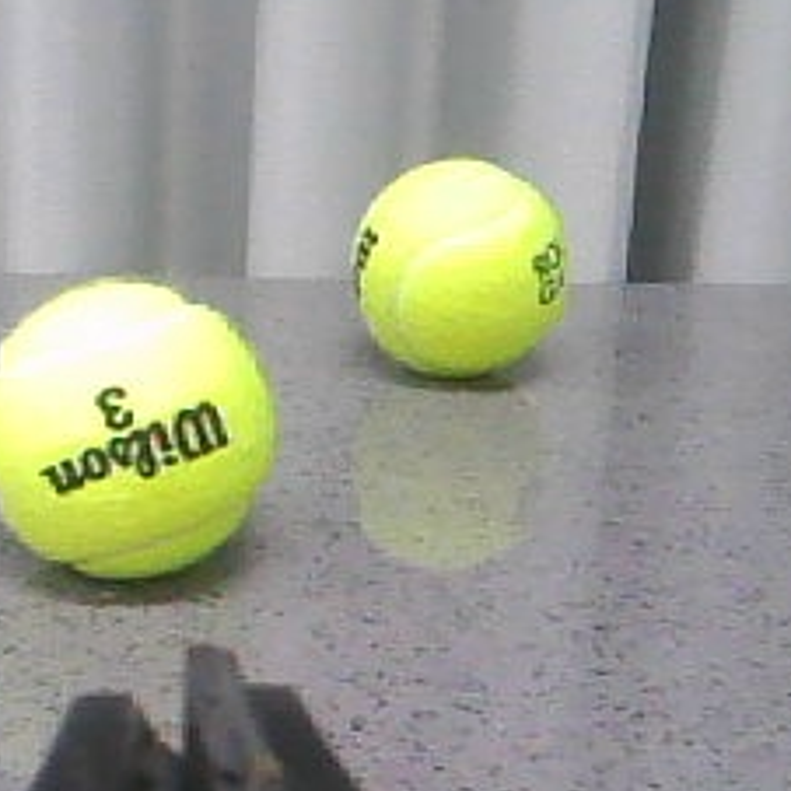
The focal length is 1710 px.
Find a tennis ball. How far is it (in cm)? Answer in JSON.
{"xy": [127, 400], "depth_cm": 36.7}
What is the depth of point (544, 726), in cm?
33.7
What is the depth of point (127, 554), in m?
0.377
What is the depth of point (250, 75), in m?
0.663
